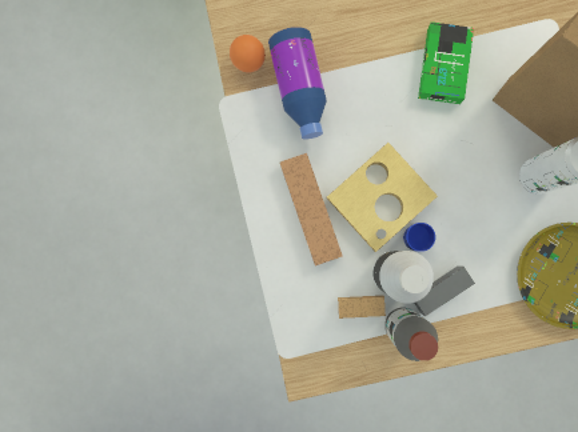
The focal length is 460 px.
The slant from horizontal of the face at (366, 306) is 0°.
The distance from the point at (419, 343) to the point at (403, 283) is 7 cm.
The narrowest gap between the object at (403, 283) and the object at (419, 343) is 2 cm.
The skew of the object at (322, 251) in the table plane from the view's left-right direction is 71°.
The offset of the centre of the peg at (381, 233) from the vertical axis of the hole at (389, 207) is 4 cm.
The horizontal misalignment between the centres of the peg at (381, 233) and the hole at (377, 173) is 9 cm.
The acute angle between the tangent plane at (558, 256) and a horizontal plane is 0°.
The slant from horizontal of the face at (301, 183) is 0°.
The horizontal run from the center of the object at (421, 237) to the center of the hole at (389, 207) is 6 cm.
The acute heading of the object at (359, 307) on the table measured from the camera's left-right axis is 3°.
